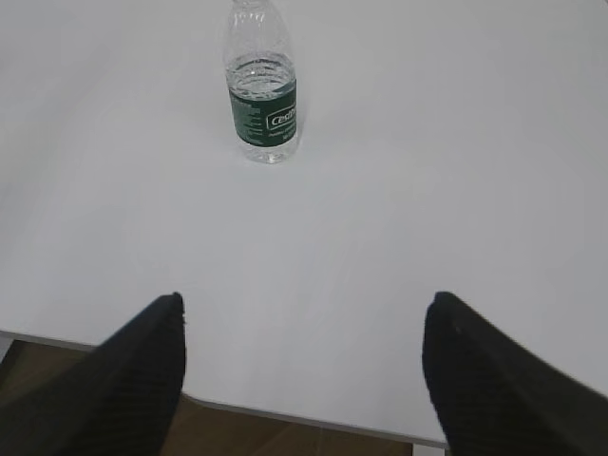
Q1. Is the bottle still farther away than 20 inches along the line the tool tip is pointing? True or false?
A1. False

Q2. Operator question: how far should I jog the arm left/right and up/down to center on the bottle, in inches?
A2. Left: 1.1 inches; up: 0.3 inches

